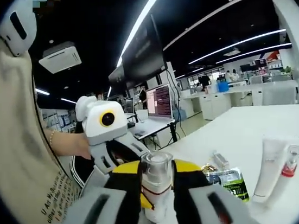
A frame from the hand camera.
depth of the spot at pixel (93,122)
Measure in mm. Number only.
158
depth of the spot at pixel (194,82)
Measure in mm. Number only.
5135
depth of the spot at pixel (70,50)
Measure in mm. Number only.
1765
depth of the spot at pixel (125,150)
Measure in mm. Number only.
185
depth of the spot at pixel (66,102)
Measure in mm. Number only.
4767
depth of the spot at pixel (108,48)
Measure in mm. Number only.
2704
